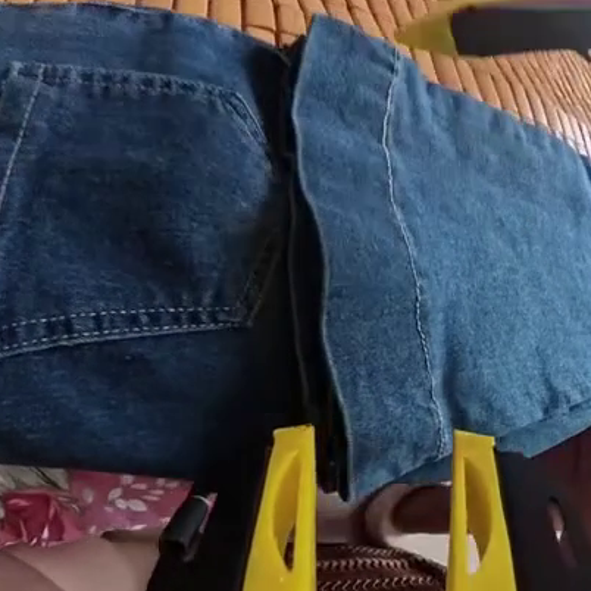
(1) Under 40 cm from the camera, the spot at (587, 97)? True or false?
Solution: false
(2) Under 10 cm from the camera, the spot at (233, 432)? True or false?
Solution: false
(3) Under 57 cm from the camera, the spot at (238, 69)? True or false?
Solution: true
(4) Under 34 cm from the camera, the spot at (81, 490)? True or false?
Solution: true
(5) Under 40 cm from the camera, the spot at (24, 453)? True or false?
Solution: true
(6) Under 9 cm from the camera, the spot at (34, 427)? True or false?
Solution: false
